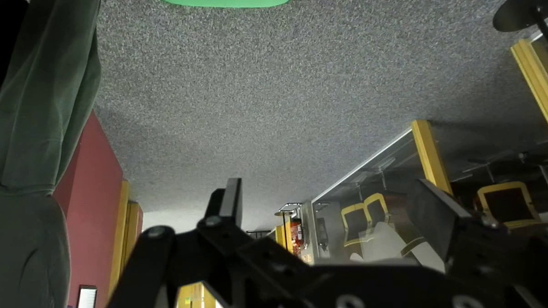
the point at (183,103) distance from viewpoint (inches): 92.1
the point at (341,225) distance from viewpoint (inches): 189.0
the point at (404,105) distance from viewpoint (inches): 104.8
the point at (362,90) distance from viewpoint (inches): 93.7
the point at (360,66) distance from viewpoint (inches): 83.0
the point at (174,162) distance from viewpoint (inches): 132.7
